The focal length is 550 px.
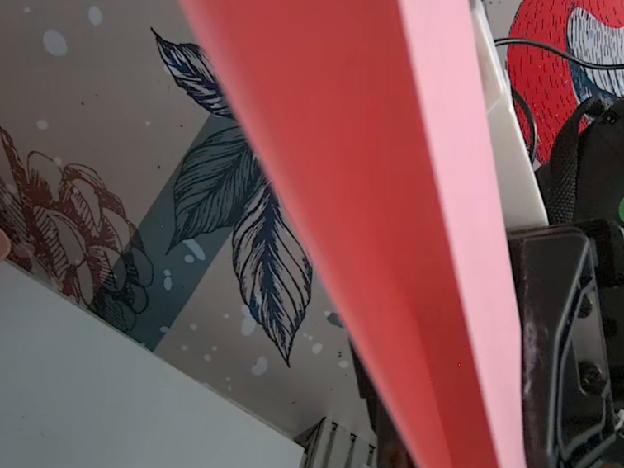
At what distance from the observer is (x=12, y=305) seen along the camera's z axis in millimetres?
641

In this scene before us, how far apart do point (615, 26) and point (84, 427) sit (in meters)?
0.62

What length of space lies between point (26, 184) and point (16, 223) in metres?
0.05

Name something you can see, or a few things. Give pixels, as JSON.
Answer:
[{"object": "doubled pink paper", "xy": [329, 95]}]

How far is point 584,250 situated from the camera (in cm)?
15.1

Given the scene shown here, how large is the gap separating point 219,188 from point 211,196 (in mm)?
14

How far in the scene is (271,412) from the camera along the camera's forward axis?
76.5 cm

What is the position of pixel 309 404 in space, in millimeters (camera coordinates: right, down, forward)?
(5, 207, 751)

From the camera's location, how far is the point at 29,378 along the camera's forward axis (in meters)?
0.59

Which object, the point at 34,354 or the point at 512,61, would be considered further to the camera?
the point at 34,354

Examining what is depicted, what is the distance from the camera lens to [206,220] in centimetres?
68.4

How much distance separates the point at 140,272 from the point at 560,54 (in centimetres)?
52.7

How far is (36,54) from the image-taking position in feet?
2.15

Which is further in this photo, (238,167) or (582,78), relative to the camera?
(238,167)

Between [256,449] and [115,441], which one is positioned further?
[256,449]

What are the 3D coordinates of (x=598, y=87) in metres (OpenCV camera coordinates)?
(0.301, -0.147, 0.533)

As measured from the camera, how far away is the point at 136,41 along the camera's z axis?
0.63m

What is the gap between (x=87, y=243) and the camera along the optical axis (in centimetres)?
72.5
